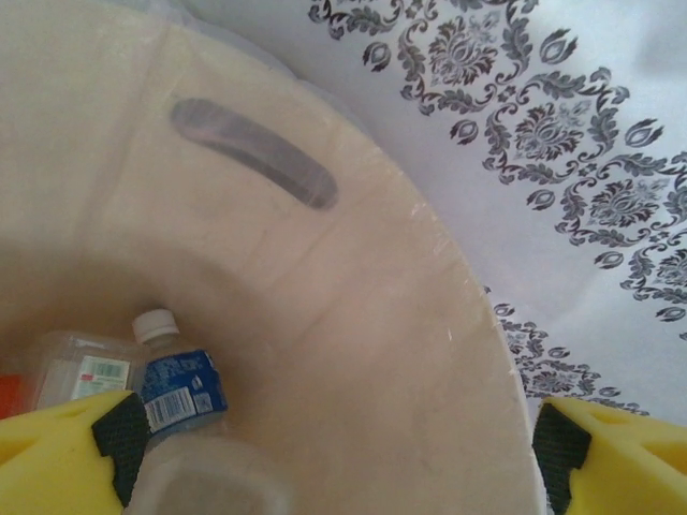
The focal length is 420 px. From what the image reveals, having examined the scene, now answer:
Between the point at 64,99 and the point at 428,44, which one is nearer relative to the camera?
the point at 64,99

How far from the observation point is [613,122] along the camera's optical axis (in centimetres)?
19.9

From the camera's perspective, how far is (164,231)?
0.829 feet

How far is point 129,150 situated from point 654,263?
0.955ft

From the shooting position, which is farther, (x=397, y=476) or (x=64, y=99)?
(x=397, y=476)

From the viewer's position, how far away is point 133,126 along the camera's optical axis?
0.188 meters

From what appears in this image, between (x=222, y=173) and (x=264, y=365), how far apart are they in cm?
14.5

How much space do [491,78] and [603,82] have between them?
49 millimetres

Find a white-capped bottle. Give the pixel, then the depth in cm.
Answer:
[177, 392], 27.2 cm

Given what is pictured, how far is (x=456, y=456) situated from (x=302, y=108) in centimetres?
16.1

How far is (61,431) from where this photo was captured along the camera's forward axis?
7.1 cm

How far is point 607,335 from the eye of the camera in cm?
29.2

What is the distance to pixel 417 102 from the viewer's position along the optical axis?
222 mm

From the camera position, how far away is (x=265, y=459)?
0.281 m

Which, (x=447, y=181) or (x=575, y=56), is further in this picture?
(x=447, y=181)

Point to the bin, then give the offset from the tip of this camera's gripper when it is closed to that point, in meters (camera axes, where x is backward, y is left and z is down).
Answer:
[354, 323], offset (-0.139, -0.009, 0.000)

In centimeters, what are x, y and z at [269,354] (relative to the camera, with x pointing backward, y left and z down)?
(-29.5, 4.6, 6.5)

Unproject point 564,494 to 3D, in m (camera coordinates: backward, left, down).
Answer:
(-0.083, -0.045, 0.047)

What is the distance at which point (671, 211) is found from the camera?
219mm
